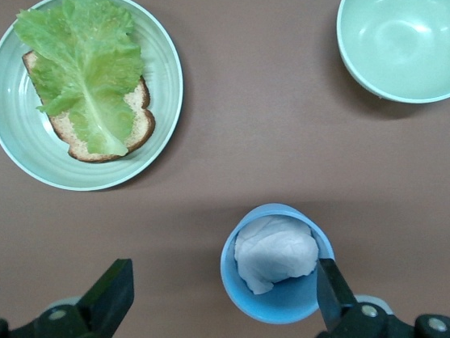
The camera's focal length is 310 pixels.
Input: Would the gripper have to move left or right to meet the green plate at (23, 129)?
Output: Left.
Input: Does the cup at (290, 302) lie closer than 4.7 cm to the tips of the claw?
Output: No.
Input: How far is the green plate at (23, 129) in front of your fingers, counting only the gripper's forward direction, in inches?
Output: 6.3 in.
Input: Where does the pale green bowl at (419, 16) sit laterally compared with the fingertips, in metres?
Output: Right by 0.177 m.
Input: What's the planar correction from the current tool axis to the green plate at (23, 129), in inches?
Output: Left by 8.6 in, then up by 2.6 in.
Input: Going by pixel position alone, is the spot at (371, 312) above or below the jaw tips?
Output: Below.
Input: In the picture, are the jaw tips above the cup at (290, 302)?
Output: Yes.
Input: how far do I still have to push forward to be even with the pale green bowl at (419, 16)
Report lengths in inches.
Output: 5.9 in.
